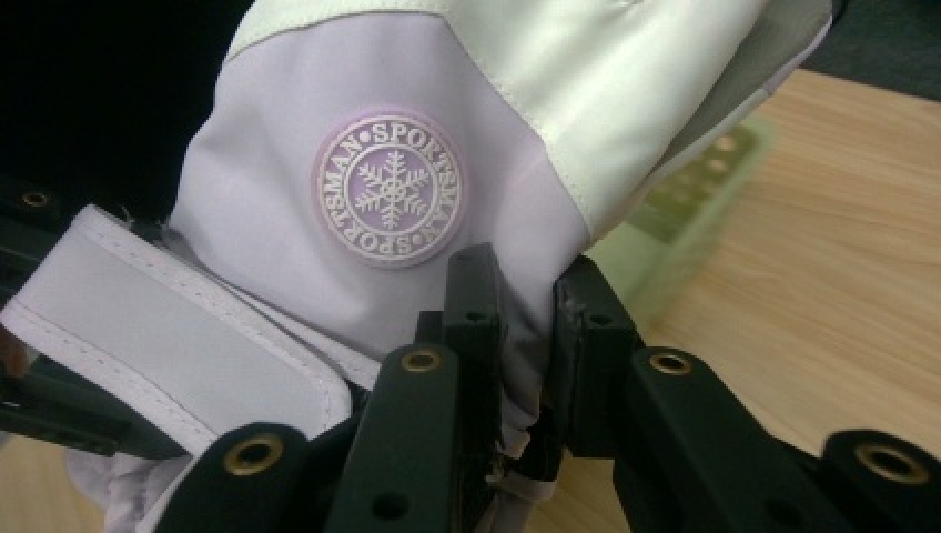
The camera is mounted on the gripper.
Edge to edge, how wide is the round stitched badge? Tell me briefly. It's about 0.03 m across.
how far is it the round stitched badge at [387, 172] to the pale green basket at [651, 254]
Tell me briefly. Close to 0.24 m.
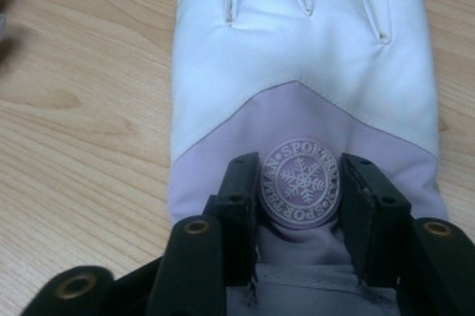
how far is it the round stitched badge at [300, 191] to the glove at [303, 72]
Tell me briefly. Close to 0.05 m.
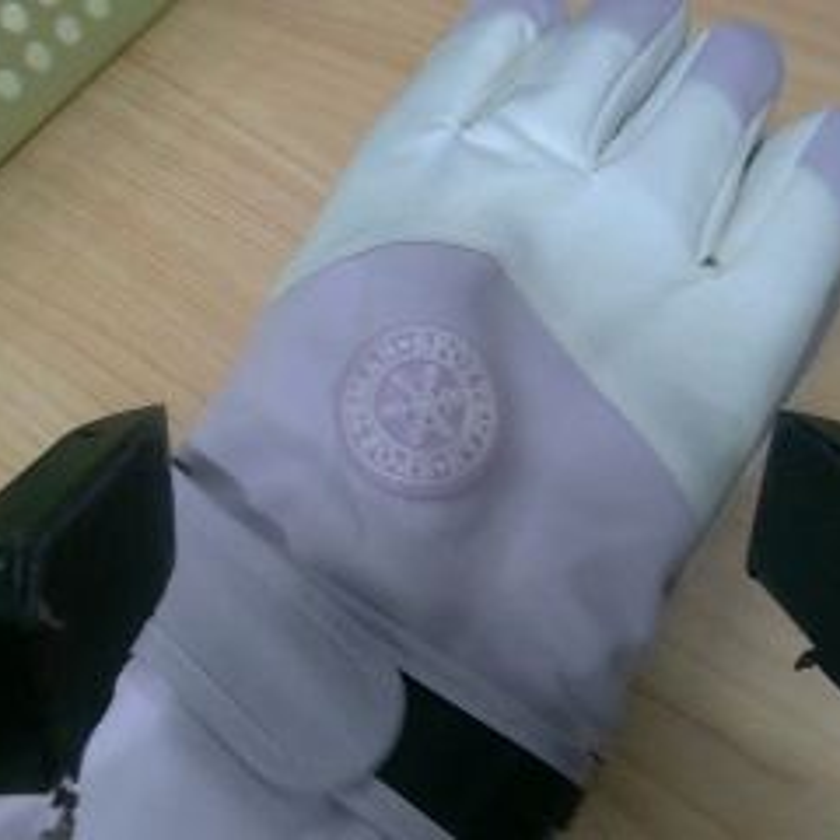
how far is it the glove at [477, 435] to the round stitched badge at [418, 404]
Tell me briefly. Close to 0.01 m.
